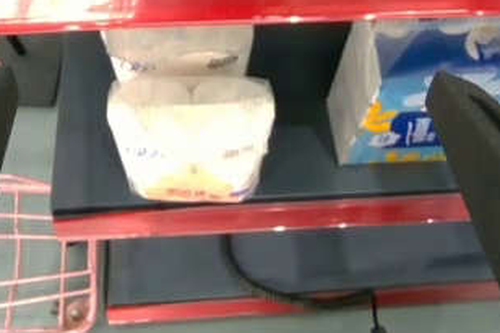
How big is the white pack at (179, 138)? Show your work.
Actual size ≈ 14.7 cm
Edge pixels: (116, 138), (267, 138)
Size in the image = 267 - 116 = 151 px
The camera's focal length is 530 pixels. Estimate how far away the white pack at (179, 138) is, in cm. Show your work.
Depth = focal length · actual size / size in the image = 530 · 14.7 / 151 = 51.6 cm
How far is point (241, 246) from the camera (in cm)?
102.4
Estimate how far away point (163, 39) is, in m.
0.54
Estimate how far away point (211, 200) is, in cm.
62.4
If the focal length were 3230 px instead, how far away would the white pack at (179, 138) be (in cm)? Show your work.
Depth = focal length · actual size / size in the image = 3230 · 14.7 / 151 = 314.4 cm
